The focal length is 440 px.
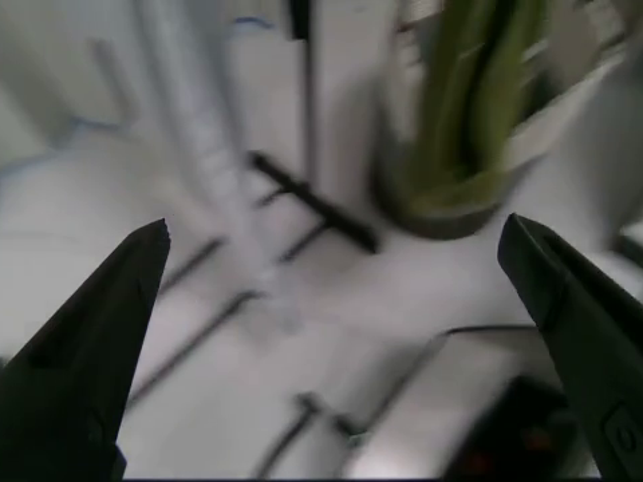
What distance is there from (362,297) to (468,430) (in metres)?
0.39

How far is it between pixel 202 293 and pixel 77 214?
0.39 metres

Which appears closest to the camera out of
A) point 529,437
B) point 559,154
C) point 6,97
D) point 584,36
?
point 529,437

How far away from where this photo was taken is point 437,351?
61.2cm

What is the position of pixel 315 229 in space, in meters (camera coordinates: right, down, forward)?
(-0.014, -0.027, 0.985)

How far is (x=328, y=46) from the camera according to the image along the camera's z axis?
4.349 feet

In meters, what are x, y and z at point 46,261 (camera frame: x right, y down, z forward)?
(-0.615, 0.046, 0.929)

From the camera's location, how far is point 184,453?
0.76 meters

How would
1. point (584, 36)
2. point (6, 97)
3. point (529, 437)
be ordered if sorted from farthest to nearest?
1. point (6, 97)
2. point (584, 36)
3. point (529, 437)

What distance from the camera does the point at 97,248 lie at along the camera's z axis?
949 millimetres

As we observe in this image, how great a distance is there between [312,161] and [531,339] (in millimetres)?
509

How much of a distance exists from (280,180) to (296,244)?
0.560 feet

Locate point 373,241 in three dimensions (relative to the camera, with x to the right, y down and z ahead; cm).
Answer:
(11.1, 0.0, 93.8)

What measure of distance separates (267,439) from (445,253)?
52.5 cm

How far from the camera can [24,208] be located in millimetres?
1000

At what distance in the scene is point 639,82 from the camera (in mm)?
1237

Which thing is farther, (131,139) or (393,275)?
(131,139)

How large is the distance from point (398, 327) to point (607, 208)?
57.5 cm

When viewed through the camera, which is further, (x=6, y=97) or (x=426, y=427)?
(x=6, y=97)

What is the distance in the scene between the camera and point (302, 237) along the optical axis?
3.197 ft

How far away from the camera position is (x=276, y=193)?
103.1 cm

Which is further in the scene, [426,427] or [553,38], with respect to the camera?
[553,38]

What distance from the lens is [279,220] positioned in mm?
999
